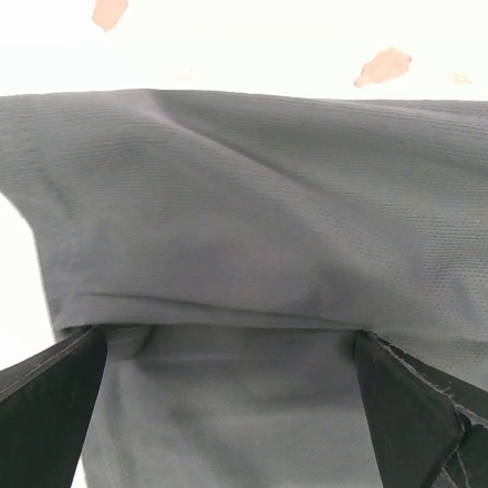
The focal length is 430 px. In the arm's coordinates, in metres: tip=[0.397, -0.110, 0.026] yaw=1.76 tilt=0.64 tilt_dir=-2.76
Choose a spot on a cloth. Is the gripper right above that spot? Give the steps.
Cloth: pixel (257, 227)
Going straight down, the gripper lands at: (234, 328)
Gap right in the picture ≈ 0.009 m
Gap up in the picture ≈ 0.039 m
Picture right, in the arm's axes = (cos(yaw), sin(yaw)) = (cos(1.76), sin(1.76)) = (-0.188, 0.982)
Picture up, in the arm's axes = (-sin(yaw), cos(yaw)) = (-0.982, -0.188)
Move = gap right * picture right + gap up * picture up = 0.009 * (-0.188, 0.982) + 0.039 * (-0.982, -0.188) = (-0.040, 0.002) m
Target = tip + move = (0.397, -0.110) + (-0.040, 0.002) = (0.357, -0.108) m
Distance to move = sqrt((-0.040)^2 + 0.002^2) = 0.040 m
Lined up (within 0.02 m)? 0.040 >= 0.02, so no
